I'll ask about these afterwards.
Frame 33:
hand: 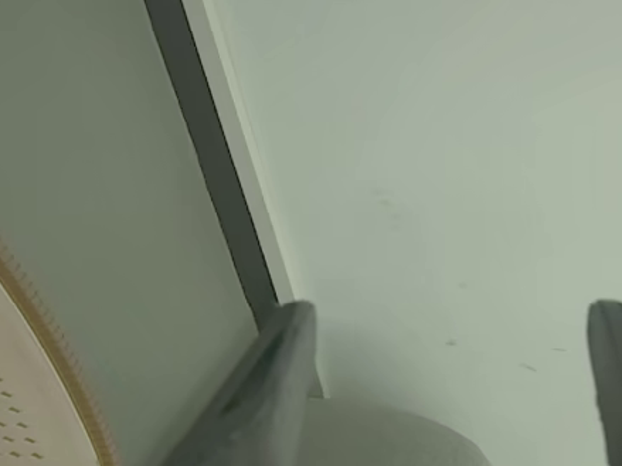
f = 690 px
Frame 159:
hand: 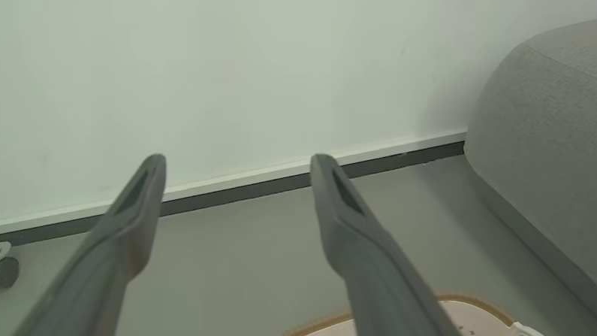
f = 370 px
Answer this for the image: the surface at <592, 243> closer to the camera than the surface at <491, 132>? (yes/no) yes
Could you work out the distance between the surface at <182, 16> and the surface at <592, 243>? 63.2 cm
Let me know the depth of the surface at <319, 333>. 42.5 cm
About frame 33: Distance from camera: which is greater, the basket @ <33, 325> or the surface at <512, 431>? the surface at <512, 431>
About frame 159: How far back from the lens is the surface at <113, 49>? 52.4 cm
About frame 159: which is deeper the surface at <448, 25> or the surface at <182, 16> the surface at <448, 25>
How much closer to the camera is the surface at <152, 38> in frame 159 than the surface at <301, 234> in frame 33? 24.2 cm
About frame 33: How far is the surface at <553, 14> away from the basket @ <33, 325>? 46.7 cm
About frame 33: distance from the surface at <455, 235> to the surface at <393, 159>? 10.3 cm
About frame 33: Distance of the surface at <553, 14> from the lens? 58.3 cm
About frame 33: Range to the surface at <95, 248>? 69.8 cm
